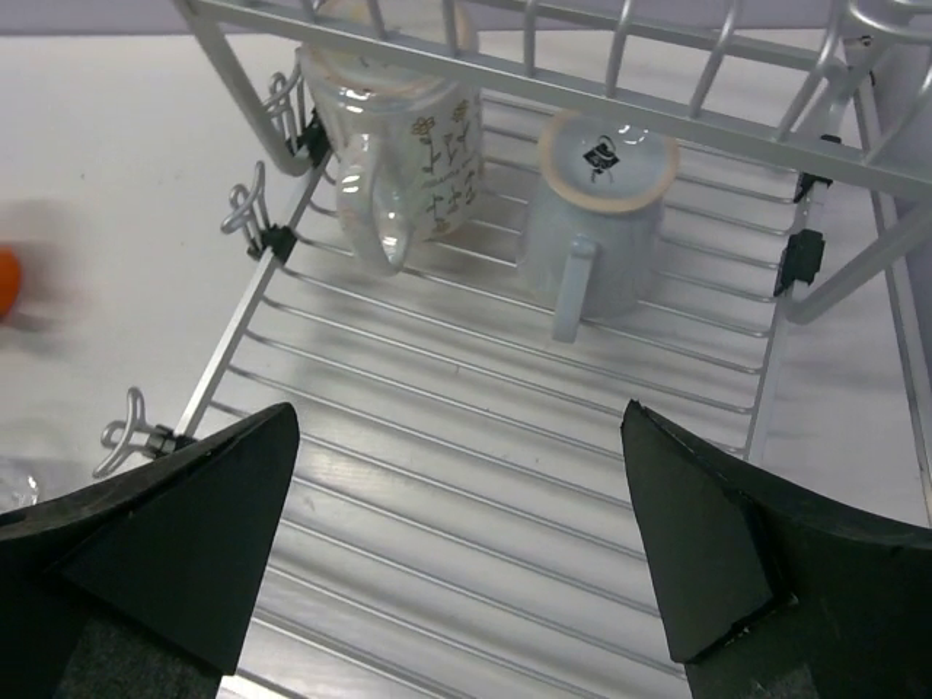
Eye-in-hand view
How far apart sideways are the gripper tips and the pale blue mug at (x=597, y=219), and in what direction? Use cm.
Right: 6.1 centimeters

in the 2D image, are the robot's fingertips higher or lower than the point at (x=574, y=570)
Higher

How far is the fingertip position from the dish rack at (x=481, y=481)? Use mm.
223 millimeters

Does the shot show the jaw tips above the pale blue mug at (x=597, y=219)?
No

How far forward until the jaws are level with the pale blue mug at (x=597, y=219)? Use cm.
13.8 centimeters

